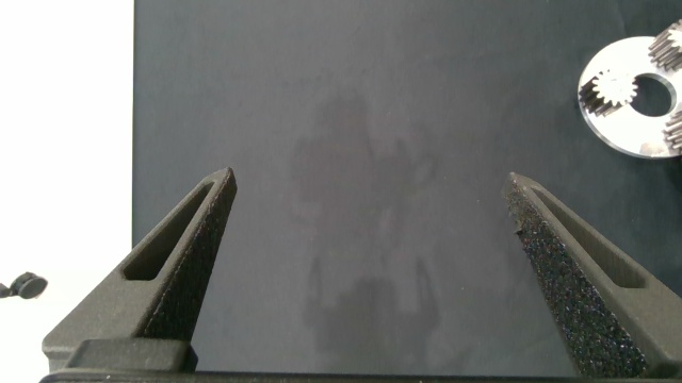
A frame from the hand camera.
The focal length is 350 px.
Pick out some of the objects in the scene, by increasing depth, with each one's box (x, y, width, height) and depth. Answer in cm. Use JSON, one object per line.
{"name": "silver planetary gear carrier", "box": [578, 20, 104, 139], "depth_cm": 33.1}
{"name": "small metal gear", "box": [579, 70, 58, 46], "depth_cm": 33.1}
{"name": "small metal gear", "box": [664, 111, 18, 42], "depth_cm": 34.8}
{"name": "black plastic knob", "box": [10, 272, 37, 27], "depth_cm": 37.8}

